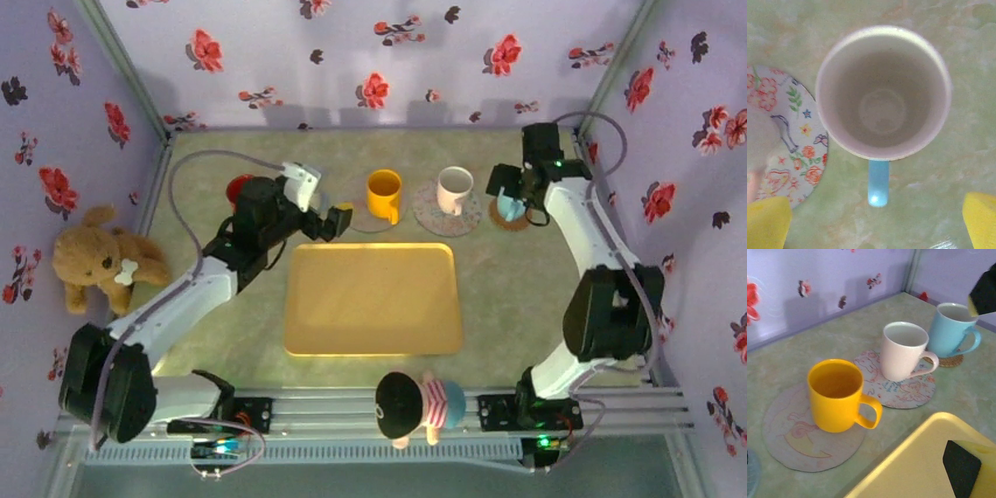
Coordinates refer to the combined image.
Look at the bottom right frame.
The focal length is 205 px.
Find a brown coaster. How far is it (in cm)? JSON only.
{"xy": [950, 360], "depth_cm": 47.6}
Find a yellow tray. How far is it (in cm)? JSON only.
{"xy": [914, 457], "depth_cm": 31.3}
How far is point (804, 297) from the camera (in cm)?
52.8
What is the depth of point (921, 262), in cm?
71.3
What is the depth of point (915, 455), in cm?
31.5
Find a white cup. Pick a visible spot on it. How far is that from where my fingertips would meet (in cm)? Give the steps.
Where the fingertips would meet: pixel (844, 436), depth: about 9.5 cm
White cup: pixel (903, 353), depth: about 35.2 cm
Forward = object depth - fingertip depth = 35.2 - 9.5 = 25.7 cm
Right of the fingertips: about 10.6 cm
Down from the fingertips: about -6.5 cm
Total distance = sqrt(forward^2 + right^2 + down^2) = sqrt(25.7^2 + 10.6^2 + (-6.5)^2) = 28.5 cm
